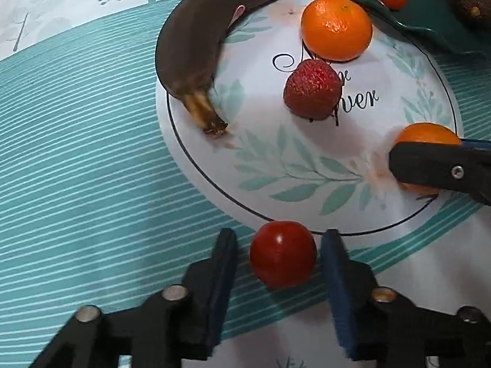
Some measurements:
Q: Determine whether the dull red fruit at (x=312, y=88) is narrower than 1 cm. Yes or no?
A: No
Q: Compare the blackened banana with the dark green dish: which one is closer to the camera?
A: The blackened banana
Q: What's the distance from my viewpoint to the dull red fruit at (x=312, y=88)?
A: 14.0 cm
